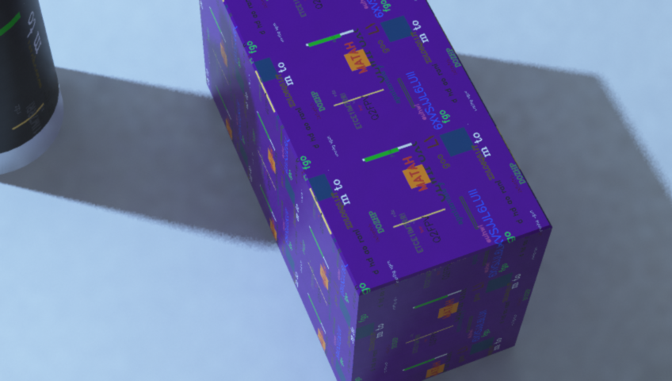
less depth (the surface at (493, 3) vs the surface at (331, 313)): The surface at (331, 313)
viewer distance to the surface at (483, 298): 49.7 cm
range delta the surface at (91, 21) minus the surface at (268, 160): 9.6 cm
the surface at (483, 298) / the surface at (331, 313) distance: 5.5 cm
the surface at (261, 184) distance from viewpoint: 56.0 cm
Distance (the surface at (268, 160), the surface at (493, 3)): 16.2 cm
